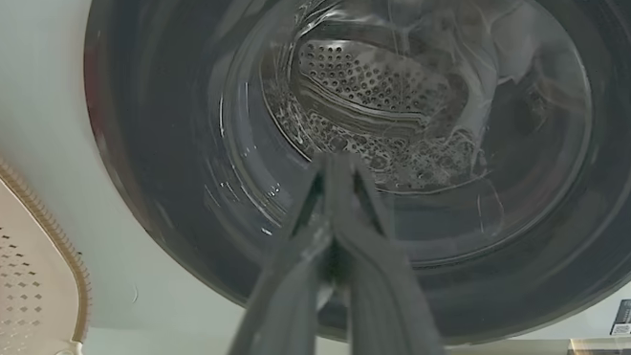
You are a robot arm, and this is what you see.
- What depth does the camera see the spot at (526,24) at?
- roughly 13.1 inches
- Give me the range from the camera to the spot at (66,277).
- roughly 19.5 inches
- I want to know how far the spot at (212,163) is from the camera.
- roughly 17.2 inches
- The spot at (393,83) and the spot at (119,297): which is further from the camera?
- the spot at (119,297)
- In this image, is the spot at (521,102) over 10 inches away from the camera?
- yep
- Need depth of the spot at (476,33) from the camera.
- roughly 14.2 inches
